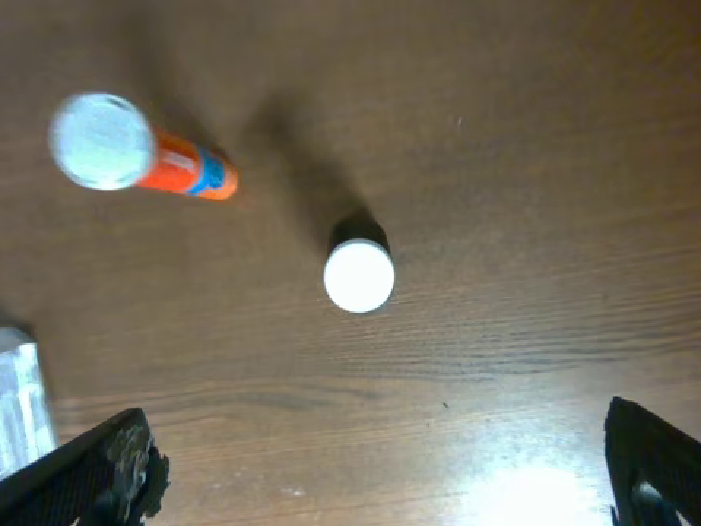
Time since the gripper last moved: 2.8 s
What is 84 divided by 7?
It is 12
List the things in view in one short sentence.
There is an orange container with a pale top and a blue band, a dark container with a white lid, a shiny clear or silvery object at the left edge, and two black gripper fingers.
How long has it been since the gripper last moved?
2.8 s
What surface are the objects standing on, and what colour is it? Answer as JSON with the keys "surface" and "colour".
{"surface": "wood", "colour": "brown"}
Find the depth of the dark bottle near x=359, y=273. (in cm) Number only.
20.0
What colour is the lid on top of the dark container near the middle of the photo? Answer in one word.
White
What is the depth value of the orange bottle near x=148, y=154 (cm)? Number only.
17.8
